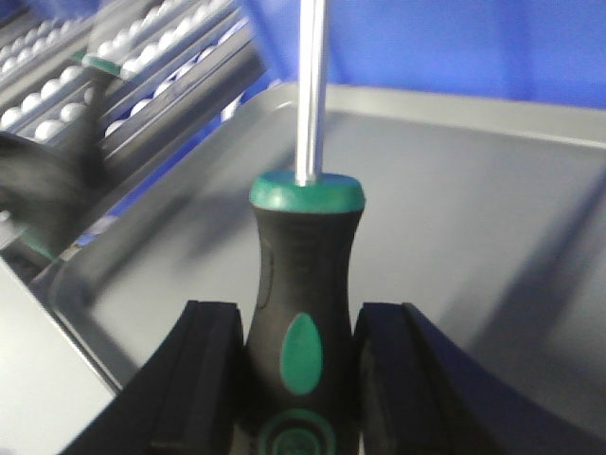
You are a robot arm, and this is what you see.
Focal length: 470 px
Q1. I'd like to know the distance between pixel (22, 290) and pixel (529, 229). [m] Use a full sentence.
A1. The direct distance between pixel (22, 290) and pixel (529, 229) works out to 0.321 m.

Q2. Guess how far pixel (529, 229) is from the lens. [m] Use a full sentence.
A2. By my estimate, pixel (529, 229) is 0.232 m from the camera.

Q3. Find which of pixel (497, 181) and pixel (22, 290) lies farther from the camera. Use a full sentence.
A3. Looking at pixel (497, 181) and pixel (22, 290), the one further back is pixel (22, 290).

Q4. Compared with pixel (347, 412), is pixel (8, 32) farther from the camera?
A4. Yes

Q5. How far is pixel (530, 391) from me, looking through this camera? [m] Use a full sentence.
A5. The depth at pixel (530, 391) is 0.185 m.

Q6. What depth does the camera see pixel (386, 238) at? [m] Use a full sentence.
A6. Pixel (386, 238) has a depth from the camera of 0.262 m.

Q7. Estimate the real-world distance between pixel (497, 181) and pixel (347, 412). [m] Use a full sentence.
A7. Taking depth into account, pixel (497, 181) and pixel (347, 412) are 0.215 m apart.

